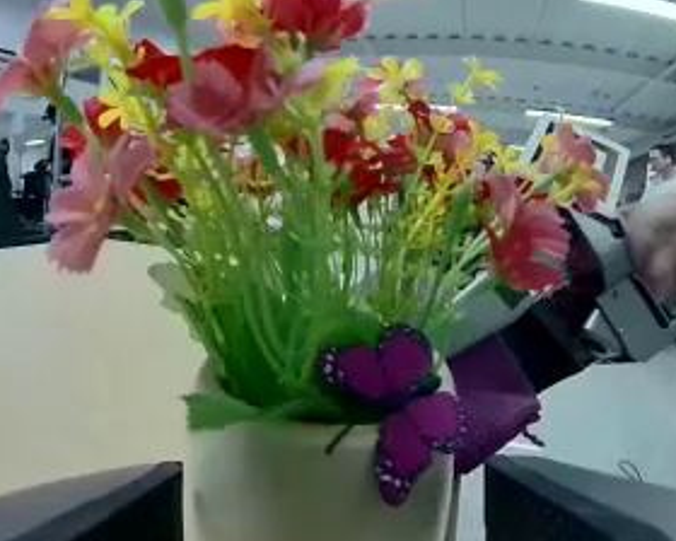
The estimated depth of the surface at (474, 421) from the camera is 184 mm.
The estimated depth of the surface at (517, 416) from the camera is 186 mm.
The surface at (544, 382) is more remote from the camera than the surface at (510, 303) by 39 mm.
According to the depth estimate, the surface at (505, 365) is 196 mm from the camera.
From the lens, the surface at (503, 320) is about 179 mm away.
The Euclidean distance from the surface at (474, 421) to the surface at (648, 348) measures 111 mm.
